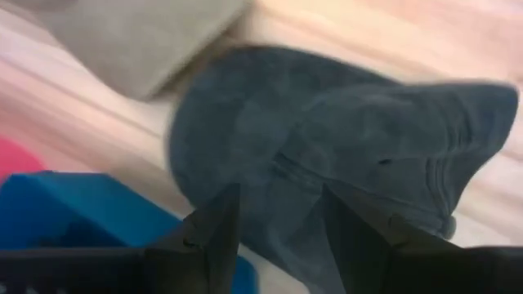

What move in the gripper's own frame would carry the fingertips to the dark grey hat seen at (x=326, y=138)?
Right 3.0 cm, up 0.5 cm and forward 5.6 cm
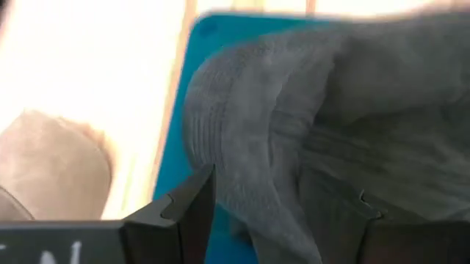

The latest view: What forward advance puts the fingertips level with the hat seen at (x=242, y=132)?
About 3.5 cm
